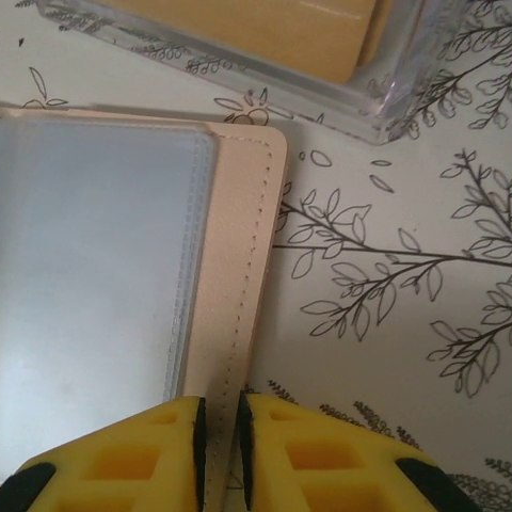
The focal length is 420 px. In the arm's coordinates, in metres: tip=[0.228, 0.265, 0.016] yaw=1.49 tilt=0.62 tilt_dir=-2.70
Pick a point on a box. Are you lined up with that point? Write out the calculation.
Box: pixel (350, 66)
Where the gripper would land if lowered vertically: (224, 412)
Gap right in the image ≈ 0.031 m
Gap up in the image ≈ 0.070 m
Image right, in the arm's axes = (cos(yaw), sin(yaw)) = (cos(1.49), sin(1.49)) = (0.081, 0.997)
Image up, in the arm's axes = (-sin(yaw), cos(yaw)) = (-0.997, 0.081)
Move = gap right × image right + gap up × image up = 0.031 × (0.081, 0.997) + 0.070 × (-0.997, 0.081) = (-0.067, 0.037) m
New position = tip + move = (0.228, 0.265) + (-0.067, 0.037) = (0.161, 0.302) m
Distance to move = √((-0.067)² + 0.037²) = 0.077 m
Lined up (within 0.02 m)? 0.077 ≥ 0.02, so no
